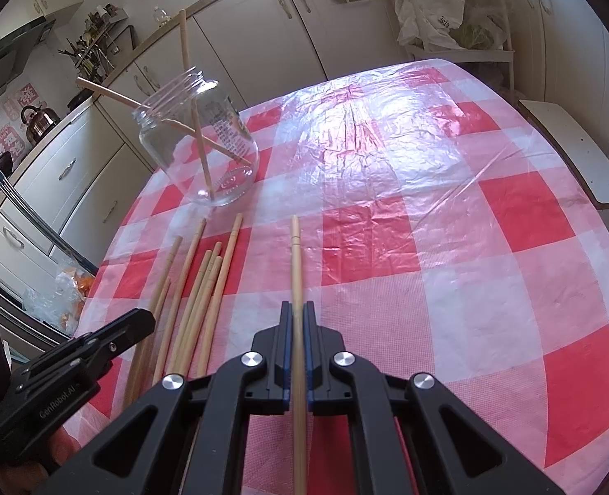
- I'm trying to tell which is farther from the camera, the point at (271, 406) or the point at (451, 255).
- the point at (451, 255)
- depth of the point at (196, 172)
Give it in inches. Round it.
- 8 inches
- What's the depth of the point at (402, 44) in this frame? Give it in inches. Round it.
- 23 inches
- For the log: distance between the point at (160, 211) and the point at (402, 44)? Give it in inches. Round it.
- 33 inches
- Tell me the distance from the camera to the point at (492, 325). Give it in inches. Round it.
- 3 inches
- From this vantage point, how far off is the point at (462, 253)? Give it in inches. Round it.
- 5 inches
